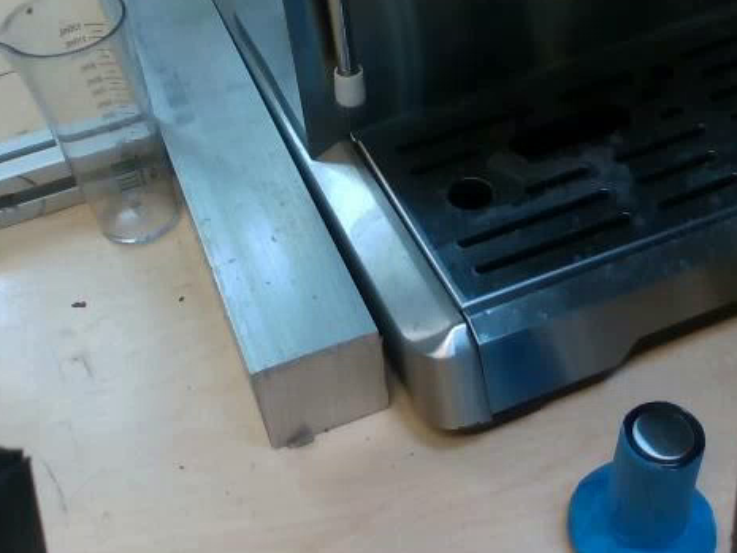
1. What is the range offset of point x=168, y=303 behind point x=378, y=390 (millimeters)? No need to be exact.
By about 64 millimeters.
2. What is the range offset of point x=92, y=34 behind point x=397, y=338 (millimeters)? No need to be exact.
By about 70 millimeters.
3. Work out how far point x=84, y=157 is from the camera's viewpoint. Measure in millimeters. No need to be exact.
Approximately 435 millimeters.
